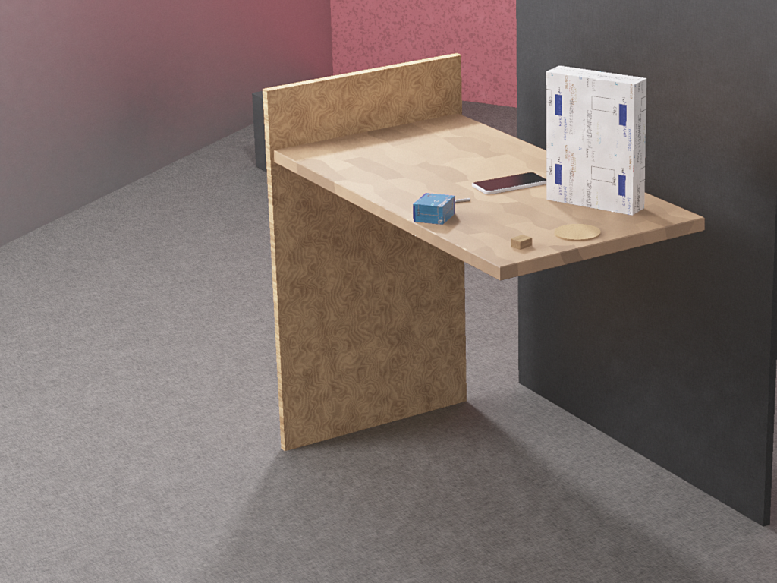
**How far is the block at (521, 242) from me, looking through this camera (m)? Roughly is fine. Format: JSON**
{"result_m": 4.3}

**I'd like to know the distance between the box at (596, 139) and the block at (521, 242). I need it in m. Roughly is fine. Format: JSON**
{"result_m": 0.3}

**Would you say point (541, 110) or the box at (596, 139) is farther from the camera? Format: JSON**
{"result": "point (541, 110)"}

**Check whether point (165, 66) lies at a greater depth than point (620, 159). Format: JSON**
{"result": true}

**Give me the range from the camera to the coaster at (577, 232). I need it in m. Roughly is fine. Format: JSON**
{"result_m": 4.4}

